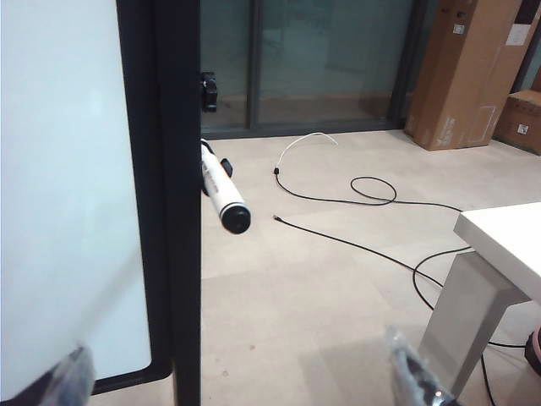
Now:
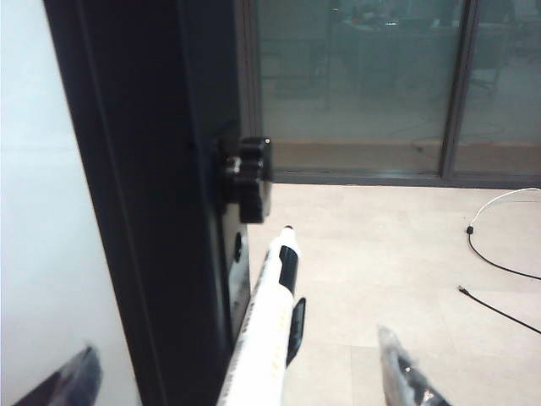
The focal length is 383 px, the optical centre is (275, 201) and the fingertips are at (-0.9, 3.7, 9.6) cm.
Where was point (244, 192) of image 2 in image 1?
[212, 97]
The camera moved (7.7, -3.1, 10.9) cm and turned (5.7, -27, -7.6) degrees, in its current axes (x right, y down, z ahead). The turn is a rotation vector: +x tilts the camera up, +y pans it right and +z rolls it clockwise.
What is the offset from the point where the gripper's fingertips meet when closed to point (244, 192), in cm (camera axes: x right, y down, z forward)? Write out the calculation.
In image 1: (212, 97)
Lens distortion: small
Corrected for the turn = (212, 97) rotated by (-5.7, 27, 7.6) degrees = (408, 139)
Disparity in x = 408 − 244 = 164 px
Pixels from centre = 408 − 275 = 133 px
Depth = (focal length × move right − pixels from centre × move ahead) / disparity = (383 × 7.7 − 133 × 10.9) / 164 = (2949.1 − 1449.7) / 164 = 1499.4 / 164 = 9.1 cm
Right of the camera = (x − centre x) × depth / focal length = (244 − 275) × 9.1 / 383 = -0.7 cm
Down from the camera = (y − centre y) × depth / focal length = (192 − 201) × 9.1 / 383 = -0.2 cm
Offset = (right, down, depth) − fingertips = (-0.7, -0.2, 9.1) − (-0.9, 3.7, 9.6) = (0.2, -3.9, -0.5) cm
If I closed now, would that point be between the fingertips? no
